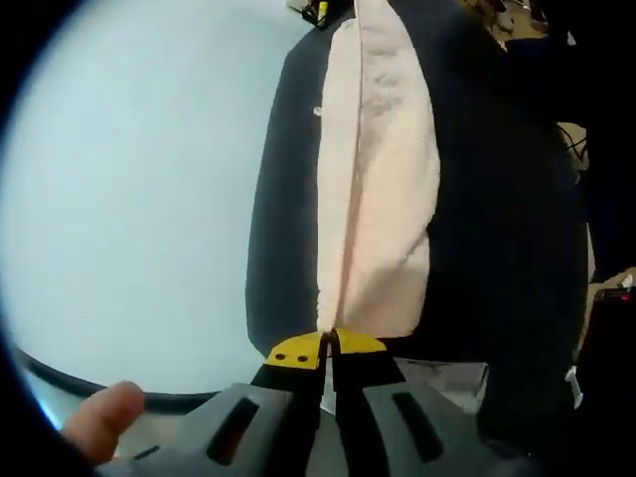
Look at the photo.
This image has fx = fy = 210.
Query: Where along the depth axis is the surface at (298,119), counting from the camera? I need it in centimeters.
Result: I'd estimate 46.0 centimeters.
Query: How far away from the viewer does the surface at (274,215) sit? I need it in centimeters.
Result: About 48.4 centimeters from the camera.
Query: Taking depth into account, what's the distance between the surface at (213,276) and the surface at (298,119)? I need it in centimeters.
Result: 47.8 centimeters or so.
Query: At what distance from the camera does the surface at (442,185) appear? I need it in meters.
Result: About 0.186 meters from the camera.
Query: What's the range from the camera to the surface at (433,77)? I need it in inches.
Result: Looks like 7.2 inches.
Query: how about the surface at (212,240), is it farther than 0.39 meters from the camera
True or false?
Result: true
